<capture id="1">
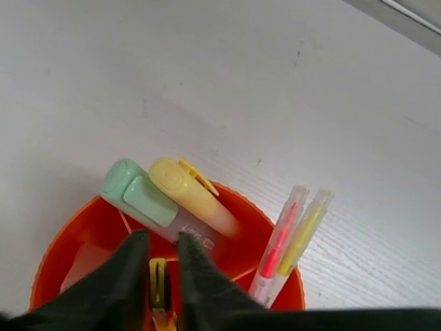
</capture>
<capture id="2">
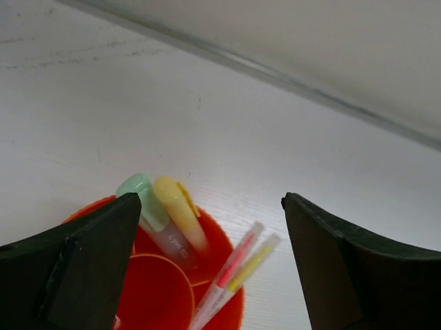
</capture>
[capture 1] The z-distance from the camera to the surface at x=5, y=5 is 318 mm.
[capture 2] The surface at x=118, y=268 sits 119 mm from the camera.
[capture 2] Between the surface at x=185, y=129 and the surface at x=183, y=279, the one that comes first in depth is the surface at x=183, y=279.
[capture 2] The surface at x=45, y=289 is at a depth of 71 mm.
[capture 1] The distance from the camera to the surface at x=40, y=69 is 316 mm.
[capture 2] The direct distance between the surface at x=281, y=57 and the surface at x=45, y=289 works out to 384 mm.
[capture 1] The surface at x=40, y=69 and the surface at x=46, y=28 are 33 mm apart.
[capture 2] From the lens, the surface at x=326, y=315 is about 93 mm away.
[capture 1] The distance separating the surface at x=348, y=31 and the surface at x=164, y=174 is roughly 252 mm.
